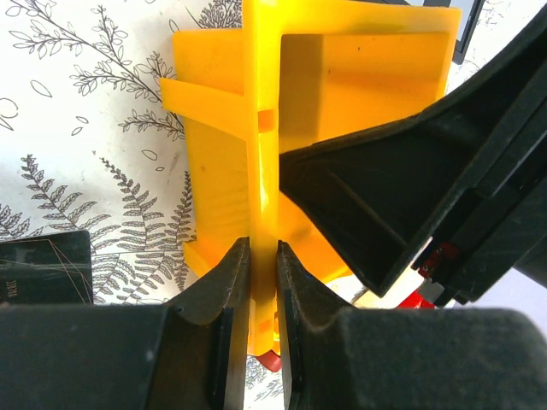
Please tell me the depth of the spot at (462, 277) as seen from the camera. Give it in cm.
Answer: Maybe 10.9 centimeters.
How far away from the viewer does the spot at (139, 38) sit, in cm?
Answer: Maybe 14.4 centimeters.
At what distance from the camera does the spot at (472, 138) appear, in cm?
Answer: It's roughly 9.7 centimeters from the lens.
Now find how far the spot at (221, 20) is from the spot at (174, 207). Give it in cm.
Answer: It comes to 9.9 centimeters.
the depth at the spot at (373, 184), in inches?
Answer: Estimated at 5.0 inches.
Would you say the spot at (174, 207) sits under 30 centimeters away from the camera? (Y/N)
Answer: Y
